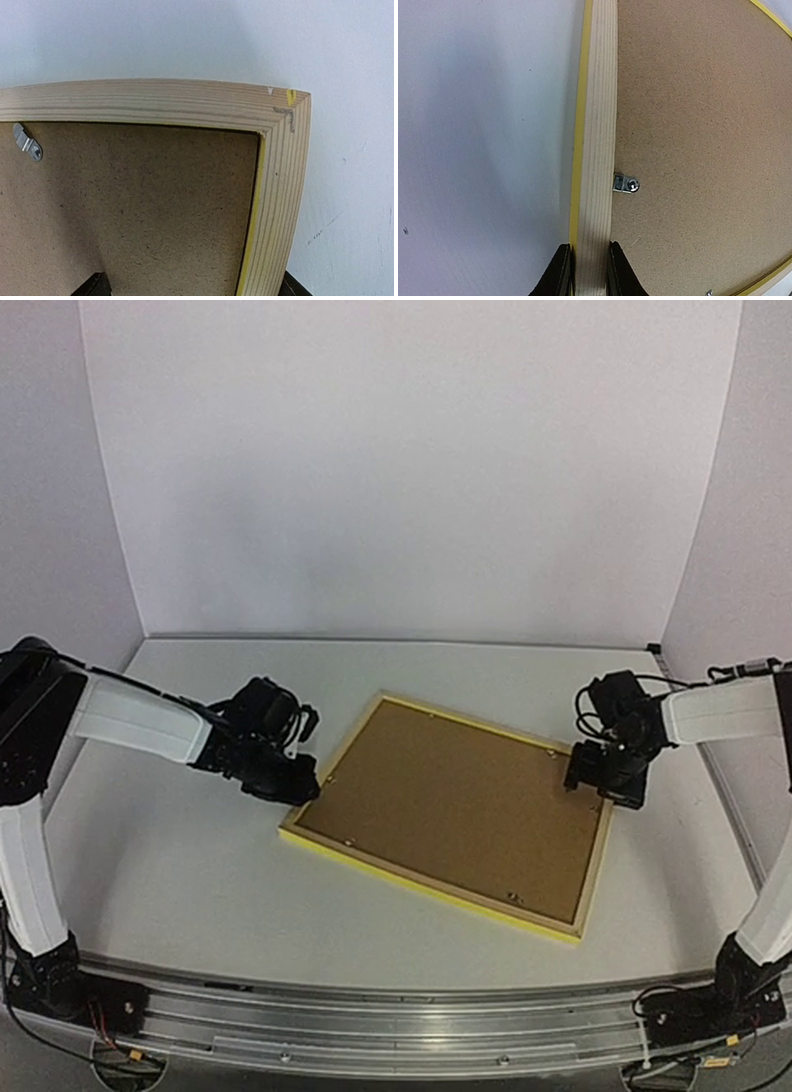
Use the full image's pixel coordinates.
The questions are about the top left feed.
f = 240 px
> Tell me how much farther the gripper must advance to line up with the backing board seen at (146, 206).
0.010 metres
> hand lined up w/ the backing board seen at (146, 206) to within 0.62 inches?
no
